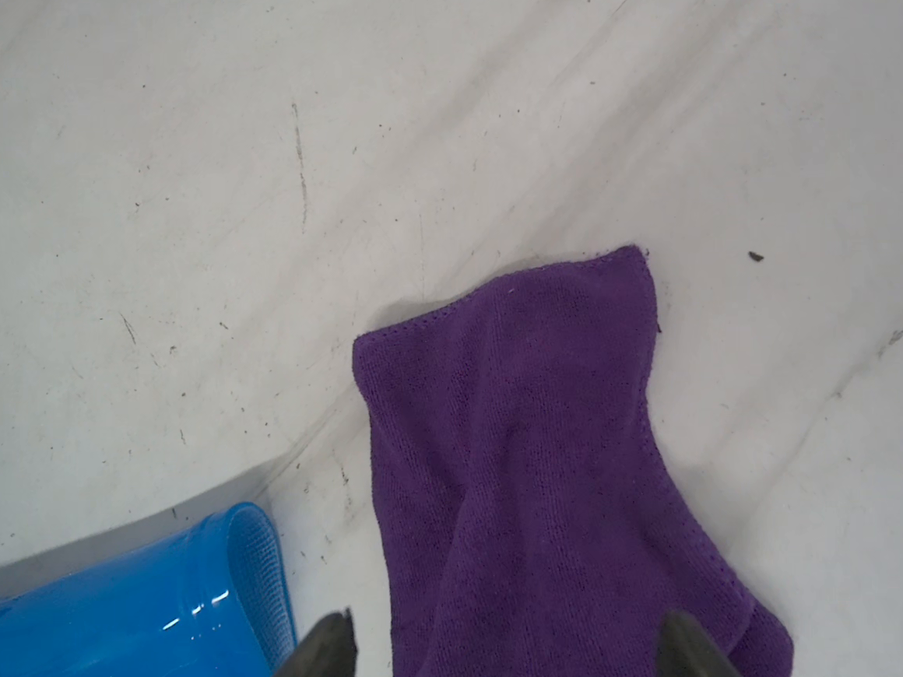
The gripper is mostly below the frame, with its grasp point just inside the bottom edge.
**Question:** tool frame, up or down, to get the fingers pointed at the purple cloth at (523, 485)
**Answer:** down

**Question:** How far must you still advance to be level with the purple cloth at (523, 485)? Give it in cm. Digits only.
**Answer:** 8.5

